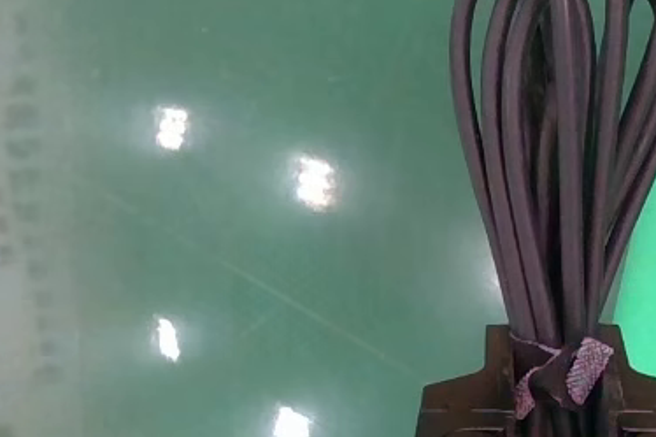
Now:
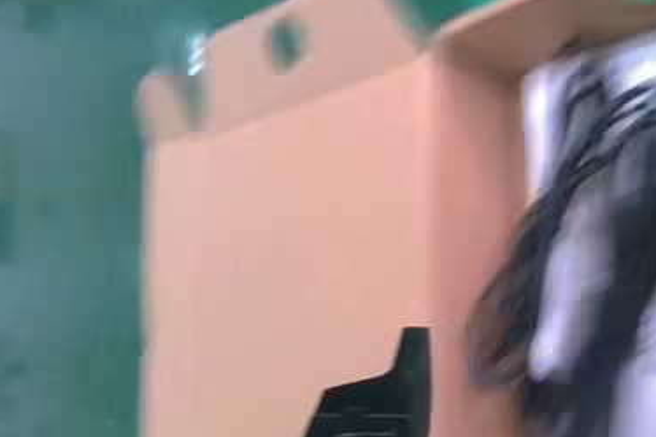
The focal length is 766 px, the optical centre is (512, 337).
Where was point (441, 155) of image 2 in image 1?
out of view
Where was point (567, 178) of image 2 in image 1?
out of view
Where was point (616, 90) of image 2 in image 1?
out of view
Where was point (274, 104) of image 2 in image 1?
out of view
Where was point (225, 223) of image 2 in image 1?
out of view
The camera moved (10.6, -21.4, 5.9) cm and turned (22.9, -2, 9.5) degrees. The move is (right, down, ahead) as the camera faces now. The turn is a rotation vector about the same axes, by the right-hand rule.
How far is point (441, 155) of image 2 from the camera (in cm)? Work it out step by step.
In image 1: out of view, so can't triangulate
Depth by eye ~ 30.6 cm
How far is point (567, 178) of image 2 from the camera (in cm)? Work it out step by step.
In image 1: out of view, so can't triangulate
Depth by eye ~ 29.9 cm
